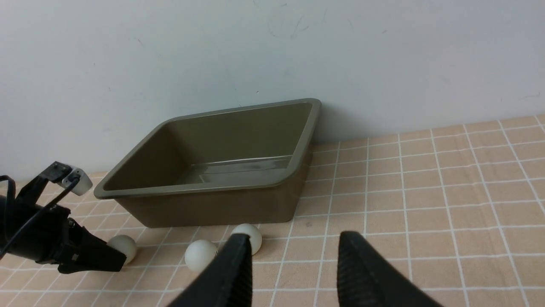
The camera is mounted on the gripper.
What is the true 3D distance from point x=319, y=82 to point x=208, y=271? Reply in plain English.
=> A string stretched from point x=319, y=82 to point x=208, y=271 would measure 55.3 centimeters.
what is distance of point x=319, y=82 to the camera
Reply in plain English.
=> From the lens, point x=319, y=82 is about 61.8 centimeters away.
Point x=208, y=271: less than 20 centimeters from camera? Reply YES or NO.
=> YES.
